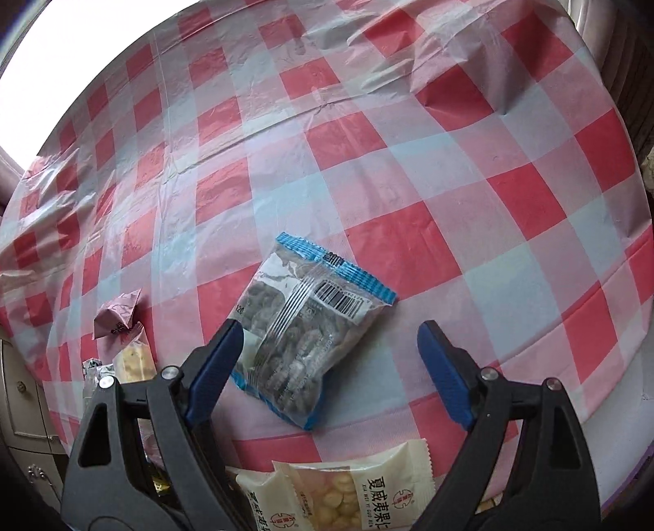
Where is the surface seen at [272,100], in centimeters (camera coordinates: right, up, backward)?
(-6.2, 16.3, -22.6)

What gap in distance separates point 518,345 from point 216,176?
264mm

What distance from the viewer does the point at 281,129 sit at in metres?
0.210

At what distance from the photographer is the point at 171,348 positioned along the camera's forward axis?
0.149 meters

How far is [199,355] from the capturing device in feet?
0.263

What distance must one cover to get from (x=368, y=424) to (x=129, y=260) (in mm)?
252

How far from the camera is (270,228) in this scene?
17.0cm

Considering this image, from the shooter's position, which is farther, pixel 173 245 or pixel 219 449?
pixel 173 245

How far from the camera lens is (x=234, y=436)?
118mm

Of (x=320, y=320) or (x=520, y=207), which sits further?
(x=520, y=207)

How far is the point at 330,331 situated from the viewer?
11.5 centimetres

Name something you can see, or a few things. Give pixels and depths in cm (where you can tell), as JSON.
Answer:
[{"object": "blue-edged nut bag", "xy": [303, 331], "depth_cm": 11.6}, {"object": "cabinet", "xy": [21, 409]}]

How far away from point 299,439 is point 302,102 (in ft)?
0.907

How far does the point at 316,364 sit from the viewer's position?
0.109 meters

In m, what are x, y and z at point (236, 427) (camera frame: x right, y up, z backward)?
(-0.059, -0.108, -0.121)

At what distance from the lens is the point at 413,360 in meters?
0.121

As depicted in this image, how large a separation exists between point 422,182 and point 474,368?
0.416 ft

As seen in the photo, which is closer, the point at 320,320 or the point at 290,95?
the point at 320,320
